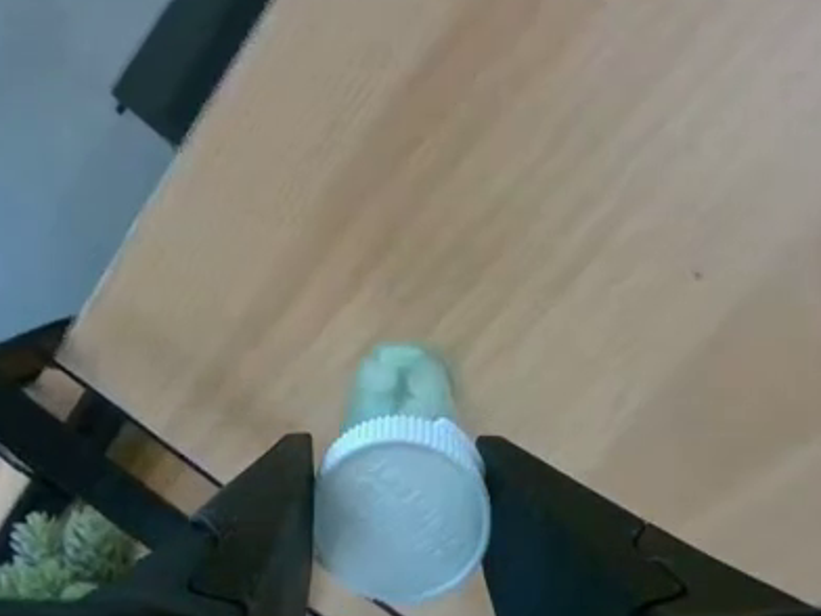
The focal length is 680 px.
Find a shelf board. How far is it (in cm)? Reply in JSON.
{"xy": [614, 218], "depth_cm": 14.4}
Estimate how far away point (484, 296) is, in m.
0.152
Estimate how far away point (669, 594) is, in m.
0.061
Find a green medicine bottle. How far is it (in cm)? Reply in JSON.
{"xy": [398, 378], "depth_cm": 14.8}
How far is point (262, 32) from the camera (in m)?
0.146
